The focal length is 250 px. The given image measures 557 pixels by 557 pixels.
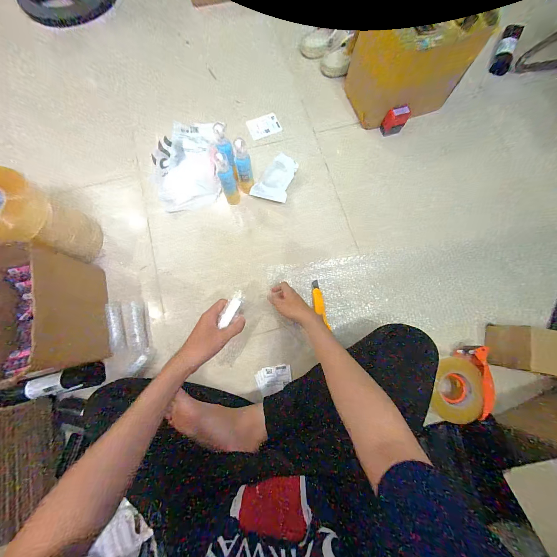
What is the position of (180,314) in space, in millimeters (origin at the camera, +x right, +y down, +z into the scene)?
(-272, 100, 702)

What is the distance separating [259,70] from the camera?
97.1 cm

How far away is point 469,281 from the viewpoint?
0.70 m

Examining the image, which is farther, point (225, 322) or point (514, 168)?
point (514, 168)

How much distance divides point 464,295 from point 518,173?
1.404 feet

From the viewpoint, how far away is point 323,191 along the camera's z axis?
2.569 ft

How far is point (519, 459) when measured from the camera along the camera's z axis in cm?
52.8

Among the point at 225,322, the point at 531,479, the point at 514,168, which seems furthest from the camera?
the point at 514,168

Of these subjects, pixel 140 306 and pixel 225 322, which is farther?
pixel 140 306

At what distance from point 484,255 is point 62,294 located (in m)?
1.11

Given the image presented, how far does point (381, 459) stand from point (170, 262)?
2.193 ft

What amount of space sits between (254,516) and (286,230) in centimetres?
63.4

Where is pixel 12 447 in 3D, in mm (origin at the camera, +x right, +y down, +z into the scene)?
(-554, 352, 526)

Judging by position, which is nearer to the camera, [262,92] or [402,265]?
[402,265]

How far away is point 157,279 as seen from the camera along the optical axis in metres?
0.72

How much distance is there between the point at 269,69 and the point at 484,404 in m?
1.27

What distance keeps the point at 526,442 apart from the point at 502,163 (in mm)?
771

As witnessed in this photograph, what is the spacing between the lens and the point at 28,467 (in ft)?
1.77

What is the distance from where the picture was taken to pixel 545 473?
507mm

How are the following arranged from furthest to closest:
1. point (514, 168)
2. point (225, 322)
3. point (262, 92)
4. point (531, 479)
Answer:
point (262, 92) → point (514, 168) → point (531, 479) → point (225, 322)

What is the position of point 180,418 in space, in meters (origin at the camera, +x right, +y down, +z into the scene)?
(-0.195, 0.279, 0.503)

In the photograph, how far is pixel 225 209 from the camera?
0.78 meters

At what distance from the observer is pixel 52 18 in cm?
90.8
